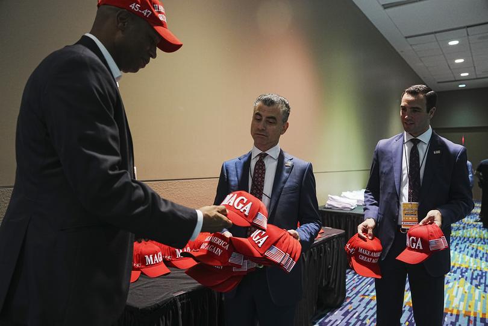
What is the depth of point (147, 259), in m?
1.79
